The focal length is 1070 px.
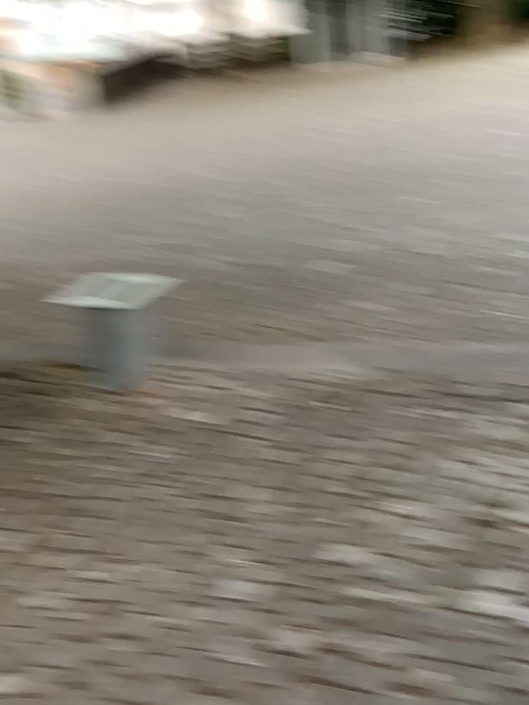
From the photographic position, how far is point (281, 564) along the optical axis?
284 centimetres

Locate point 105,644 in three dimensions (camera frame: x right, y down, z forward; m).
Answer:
(-0.38, 0.70, 2.58)

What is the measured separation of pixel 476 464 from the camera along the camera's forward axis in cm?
328

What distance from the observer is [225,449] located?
3.62 metres

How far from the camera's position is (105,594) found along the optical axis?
281cm

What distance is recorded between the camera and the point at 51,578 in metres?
2.93

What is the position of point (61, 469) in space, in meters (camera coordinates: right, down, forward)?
(-0.69, 0.40, 3.62)

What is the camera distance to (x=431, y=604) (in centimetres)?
258

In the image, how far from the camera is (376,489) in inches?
126

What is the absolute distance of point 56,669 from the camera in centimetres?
251

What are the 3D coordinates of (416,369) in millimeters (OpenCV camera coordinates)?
(584, 65, 4108)

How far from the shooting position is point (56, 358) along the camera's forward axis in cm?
463
